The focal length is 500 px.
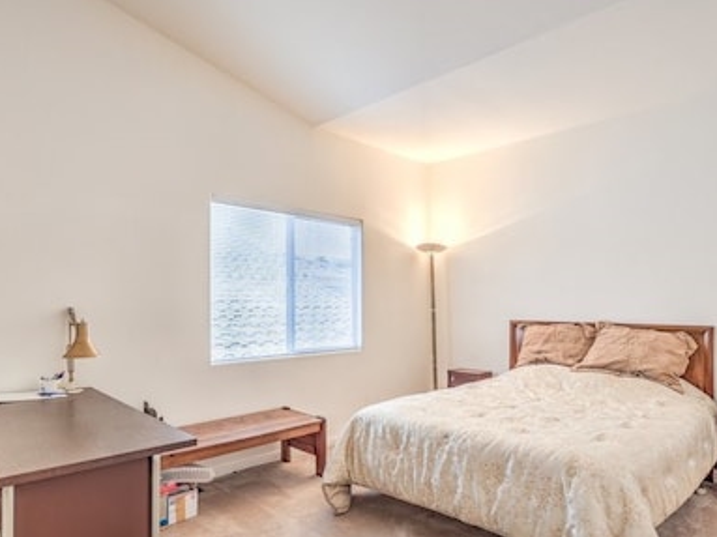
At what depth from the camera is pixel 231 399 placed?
348 centimetres

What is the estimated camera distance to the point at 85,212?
2.90 metres

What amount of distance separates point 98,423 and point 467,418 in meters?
1.74

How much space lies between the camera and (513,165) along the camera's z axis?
4.54 metres

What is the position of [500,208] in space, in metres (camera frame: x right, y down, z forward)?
(1.28, -0.52, 4.60)

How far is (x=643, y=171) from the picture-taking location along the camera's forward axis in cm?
375

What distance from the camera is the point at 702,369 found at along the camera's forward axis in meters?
3.36

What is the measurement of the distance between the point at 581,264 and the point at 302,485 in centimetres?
273

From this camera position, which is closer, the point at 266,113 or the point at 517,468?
the point at 517,468

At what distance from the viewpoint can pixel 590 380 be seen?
3.33 metres

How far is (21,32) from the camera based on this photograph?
2768mm

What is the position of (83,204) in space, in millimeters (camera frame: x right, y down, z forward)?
(-1590, -356, 2900)

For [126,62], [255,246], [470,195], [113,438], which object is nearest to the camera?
[113,438]

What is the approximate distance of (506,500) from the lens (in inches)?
83.4

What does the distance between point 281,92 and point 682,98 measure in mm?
2793

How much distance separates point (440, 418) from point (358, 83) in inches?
89.5

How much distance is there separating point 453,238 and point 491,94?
5.35 ft

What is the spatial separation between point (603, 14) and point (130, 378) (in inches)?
130

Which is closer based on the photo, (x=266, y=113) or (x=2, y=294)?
(x=2, y=294)

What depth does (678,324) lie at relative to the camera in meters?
3.51

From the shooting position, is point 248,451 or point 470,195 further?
point 470,195

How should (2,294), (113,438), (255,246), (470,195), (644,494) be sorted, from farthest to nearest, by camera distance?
(470,195)
(255,246)
(2,294)
(644,494)
(113,438)

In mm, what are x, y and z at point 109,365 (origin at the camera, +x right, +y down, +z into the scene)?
(-1493, 591, 2934)
